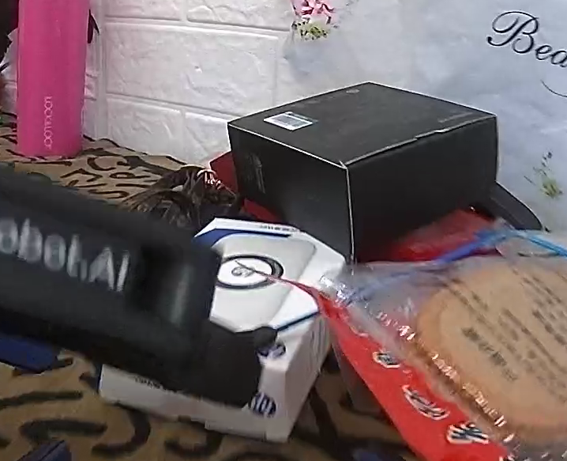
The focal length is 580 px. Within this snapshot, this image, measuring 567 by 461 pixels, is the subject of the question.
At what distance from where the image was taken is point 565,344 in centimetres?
17.6

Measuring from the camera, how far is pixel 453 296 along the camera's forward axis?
0.180 m

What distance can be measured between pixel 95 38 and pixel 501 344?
0.498 meters

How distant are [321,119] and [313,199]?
52mm

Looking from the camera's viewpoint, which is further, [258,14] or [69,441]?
[258,14]

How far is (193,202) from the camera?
0.322 meters

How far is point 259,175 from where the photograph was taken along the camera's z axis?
30.0 cm

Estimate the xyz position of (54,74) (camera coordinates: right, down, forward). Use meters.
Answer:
(-0.198, -0.143, 0.483)

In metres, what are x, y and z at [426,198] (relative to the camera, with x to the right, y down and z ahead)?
(0.067, -0.016, 0.271)

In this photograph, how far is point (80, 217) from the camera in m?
0.086

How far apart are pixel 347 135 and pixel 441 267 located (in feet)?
0.297

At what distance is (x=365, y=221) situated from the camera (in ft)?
0.826

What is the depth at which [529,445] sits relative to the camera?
0.129 m

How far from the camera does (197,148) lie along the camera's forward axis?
0.511 meters

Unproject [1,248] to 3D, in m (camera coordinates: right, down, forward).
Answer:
(-0.041, 0.002, 0.080)

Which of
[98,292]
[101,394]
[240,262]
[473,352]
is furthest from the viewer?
[240,262]

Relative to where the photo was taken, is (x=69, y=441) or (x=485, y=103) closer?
(x=69, y=441)

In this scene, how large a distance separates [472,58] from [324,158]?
16.5 cm

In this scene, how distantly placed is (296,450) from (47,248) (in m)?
0.147

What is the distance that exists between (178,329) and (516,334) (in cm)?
12.1

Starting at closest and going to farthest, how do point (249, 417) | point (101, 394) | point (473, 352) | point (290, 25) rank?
1. point (473, 352)
2. point (249, 417)
3. point (101, 394)
4. point (290, 25)

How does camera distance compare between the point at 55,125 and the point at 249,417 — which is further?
the point at 55,125

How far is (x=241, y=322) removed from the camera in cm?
20.8
